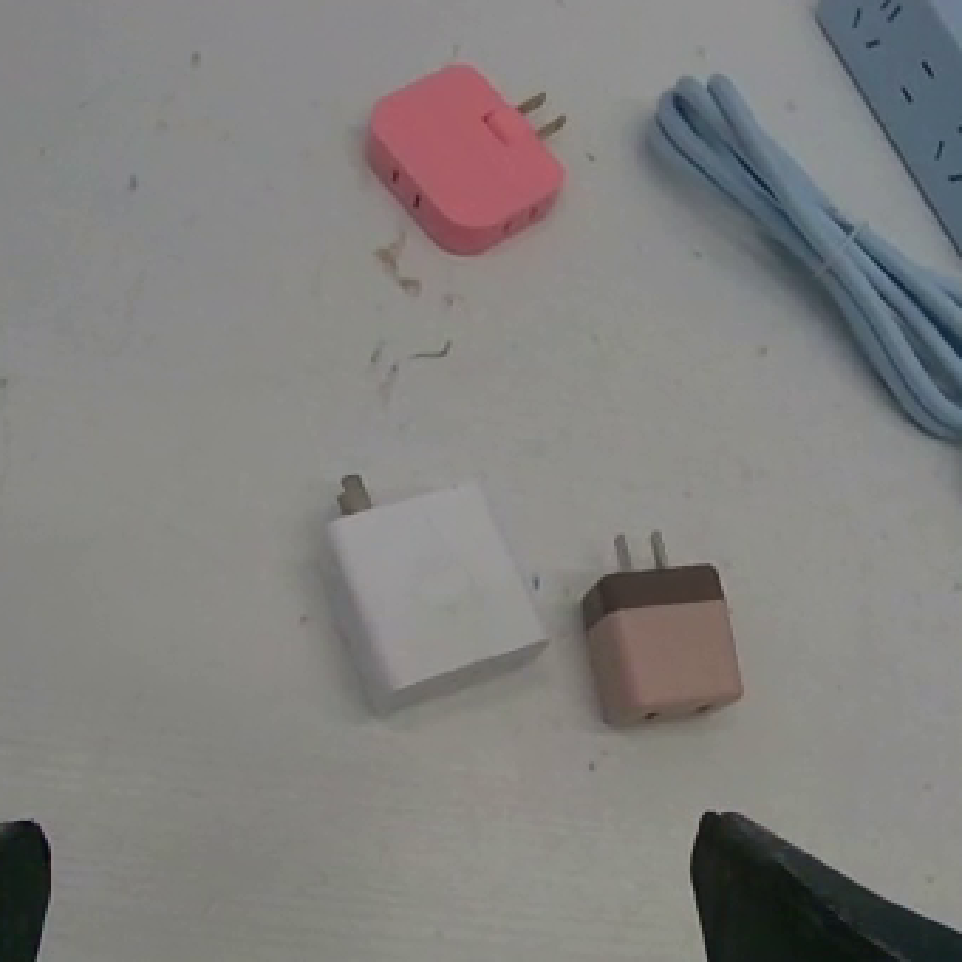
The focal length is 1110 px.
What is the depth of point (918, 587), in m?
0.393
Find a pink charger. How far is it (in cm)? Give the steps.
Position in the image: (462, 157)
Endpoints: (414, 82), (535, 220)
Span in the image = √((535 − 414)² + (220 − 82)²) = 184 px
True span ≈ 6.9 cm
Depth = focal length × true span / span in the image = 1110 × 6.9 / 184 = 41.6 cm
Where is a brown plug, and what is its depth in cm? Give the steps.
Position in the image: (657, 623)
Endpoints: (648, 568), (673, 716)
Span in the image = √((673 − 648)² + (716 − 568)²) = 150 px
True span ≈ 4.6 cm
Depth = focal length × true span / span in the image = 1110 × 4.6 / 150 = 34.0 cm
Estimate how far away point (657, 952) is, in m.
0.334
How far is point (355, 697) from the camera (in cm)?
34.2
